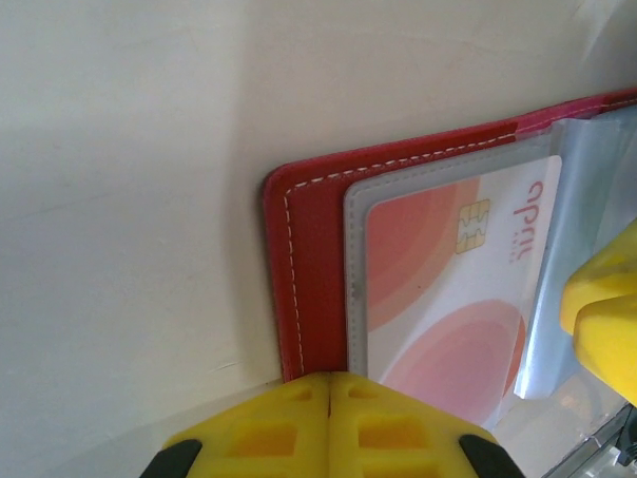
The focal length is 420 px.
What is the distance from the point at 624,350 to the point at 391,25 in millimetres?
80

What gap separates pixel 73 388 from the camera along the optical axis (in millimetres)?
63

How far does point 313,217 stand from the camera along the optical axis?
0.071 m

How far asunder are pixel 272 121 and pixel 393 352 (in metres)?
0.058

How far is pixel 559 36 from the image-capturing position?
9.3cm

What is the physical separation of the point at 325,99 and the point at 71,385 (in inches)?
2.35

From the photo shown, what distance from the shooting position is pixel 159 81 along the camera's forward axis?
0.054 meters

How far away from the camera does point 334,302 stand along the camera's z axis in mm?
80

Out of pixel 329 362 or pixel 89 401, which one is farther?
pixel 329 362

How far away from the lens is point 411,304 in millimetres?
90

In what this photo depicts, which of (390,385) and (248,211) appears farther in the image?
(390,385)

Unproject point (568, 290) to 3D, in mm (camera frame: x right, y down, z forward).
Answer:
(63, 13, 103)

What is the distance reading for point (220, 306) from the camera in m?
0.072

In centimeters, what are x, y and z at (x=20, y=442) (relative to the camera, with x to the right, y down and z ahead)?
(-4.5, 3.1, 6.2)

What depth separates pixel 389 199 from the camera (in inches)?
3.01

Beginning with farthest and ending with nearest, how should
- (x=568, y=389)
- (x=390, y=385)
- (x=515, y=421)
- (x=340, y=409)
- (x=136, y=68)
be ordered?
1. (x=568, y=389)
2. (x=515, y=421)
3. (x=390, y=385)
4. (x=340, y=409)
5. (x=136, y=68)

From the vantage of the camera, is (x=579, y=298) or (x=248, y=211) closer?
(x=248, y=211)

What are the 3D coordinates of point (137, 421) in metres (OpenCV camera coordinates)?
(-0.031, 0.032, 0.072)

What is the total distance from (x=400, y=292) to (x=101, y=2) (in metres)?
0.069

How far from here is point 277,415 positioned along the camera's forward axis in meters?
0.071

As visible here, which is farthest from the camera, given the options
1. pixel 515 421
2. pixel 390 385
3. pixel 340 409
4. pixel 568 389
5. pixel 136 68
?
pixel 568 389

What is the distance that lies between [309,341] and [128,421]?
3.5cm

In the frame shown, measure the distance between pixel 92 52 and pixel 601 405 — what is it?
0.291 m
